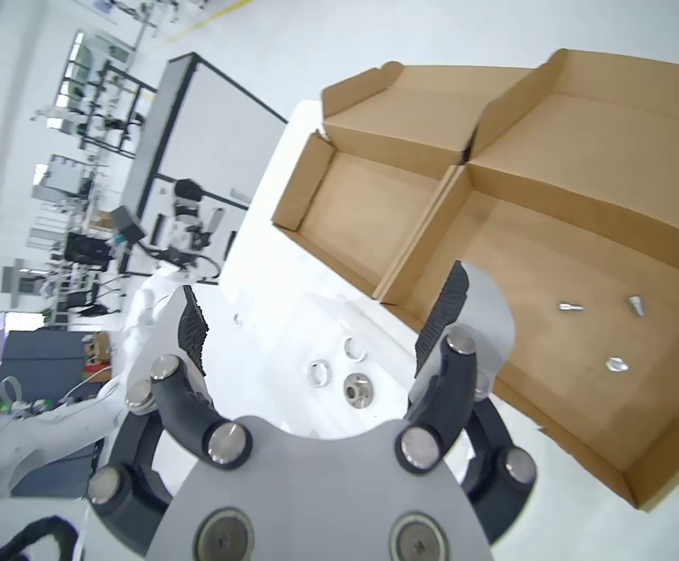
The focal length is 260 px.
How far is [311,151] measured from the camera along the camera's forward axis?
1.745ft

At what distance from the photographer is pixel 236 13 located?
2.813 meters

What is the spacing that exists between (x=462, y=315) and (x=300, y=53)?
8.205ft

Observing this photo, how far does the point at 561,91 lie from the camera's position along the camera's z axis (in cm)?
32.5

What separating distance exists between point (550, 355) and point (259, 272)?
0.607m

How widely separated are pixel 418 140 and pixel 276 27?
2794 millimetres

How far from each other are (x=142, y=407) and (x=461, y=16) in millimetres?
1777

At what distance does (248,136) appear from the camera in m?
0.885

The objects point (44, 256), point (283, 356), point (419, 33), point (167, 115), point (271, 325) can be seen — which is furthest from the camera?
point (44, 256)

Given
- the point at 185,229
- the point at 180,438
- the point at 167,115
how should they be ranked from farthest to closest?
the point at 167,115 → the point at 185,229 → the point at 180,438

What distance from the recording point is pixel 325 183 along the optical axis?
562mm

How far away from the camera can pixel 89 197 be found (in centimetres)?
331.6

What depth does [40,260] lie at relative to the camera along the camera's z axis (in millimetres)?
3470

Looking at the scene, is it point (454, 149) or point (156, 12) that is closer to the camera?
point (454, 149)

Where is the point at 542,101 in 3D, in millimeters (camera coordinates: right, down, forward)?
(307, -241, 326)

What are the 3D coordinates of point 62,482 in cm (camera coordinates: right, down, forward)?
(-306.8, 245.4, 269.0)

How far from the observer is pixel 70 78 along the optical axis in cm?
331.9

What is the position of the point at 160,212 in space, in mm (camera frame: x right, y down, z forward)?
(-506, -186, 778)

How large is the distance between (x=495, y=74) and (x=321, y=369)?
617 mm

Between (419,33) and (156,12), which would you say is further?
(156,12)

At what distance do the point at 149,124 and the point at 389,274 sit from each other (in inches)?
34.74

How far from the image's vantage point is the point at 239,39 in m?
2.660

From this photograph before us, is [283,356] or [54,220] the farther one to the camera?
[54,220]
